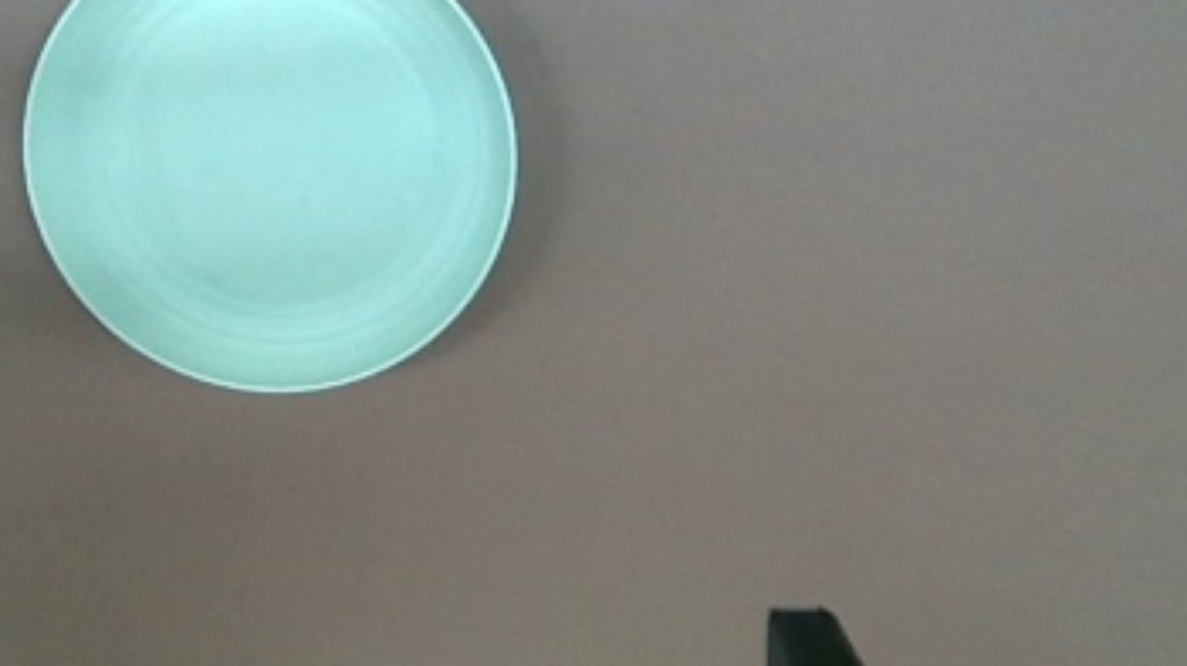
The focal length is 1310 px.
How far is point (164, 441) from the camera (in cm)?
66.2
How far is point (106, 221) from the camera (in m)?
0.615
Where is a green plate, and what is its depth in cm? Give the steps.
Location: (268, 120)
Edge pixels: (25, 152), (515, 152)
Size in pixels = 515 − 25 = 490 px
Physical size ≈ 22.5 cm
Distance from the camera = focal length × physical size ÷ size in pixels = 1310 × 22.5 ÷ 490 = 60.2 cm
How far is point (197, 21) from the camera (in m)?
0.600
